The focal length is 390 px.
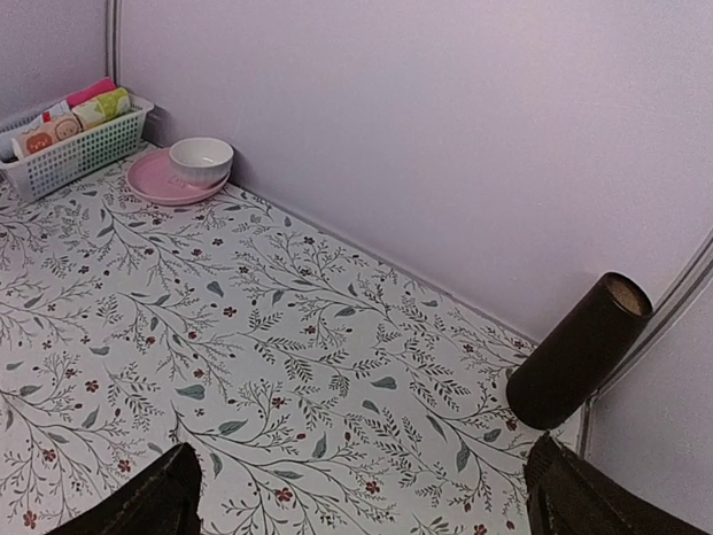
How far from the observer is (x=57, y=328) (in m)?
0.391

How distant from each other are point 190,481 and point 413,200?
20.58 inches

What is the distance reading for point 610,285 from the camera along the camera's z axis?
0.346 metres

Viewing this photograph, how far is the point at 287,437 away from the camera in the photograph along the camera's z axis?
0.380 meters

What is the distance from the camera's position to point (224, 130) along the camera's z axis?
673 millimetres

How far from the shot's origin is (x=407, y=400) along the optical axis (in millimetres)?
446

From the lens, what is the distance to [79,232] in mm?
521

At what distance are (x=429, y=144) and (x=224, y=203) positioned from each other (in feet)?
1.197

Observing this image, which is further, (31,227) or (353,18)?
(31,227)

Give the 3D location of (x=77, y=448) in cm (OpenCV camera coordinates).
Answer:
(-28.6, 18.5, 30.1)

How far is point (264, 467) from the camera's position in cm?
34.8

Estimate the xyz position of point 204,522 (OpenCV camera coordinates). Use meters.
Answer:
(-0.141, 0.237, 0.291)

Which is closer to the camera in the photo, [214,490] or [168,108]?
[214,490]

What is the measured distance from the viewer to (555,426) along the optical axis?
0.433 m

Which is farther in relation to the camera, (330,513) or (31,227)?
(31,227)

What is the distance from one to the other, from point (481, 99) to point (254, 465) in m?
0.495

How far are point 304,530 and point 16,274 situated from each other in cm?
52.4

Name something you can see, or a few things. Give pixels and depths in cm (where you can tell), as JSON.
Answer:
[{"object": "floral table sheet", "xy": [277, 339], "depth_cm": 47.2}, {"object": "peach-orange towel", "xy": [38, 140], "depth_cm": 50.2}, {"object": "pink plate", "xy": [156, 184], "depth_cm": 64.8}, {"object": "white bowl", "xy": [201, 159]}, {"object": "dark cylinder", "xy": [578, 351], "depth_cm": 37.0}, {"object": "white basket", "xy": [76, 149], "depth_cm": 55.9}]
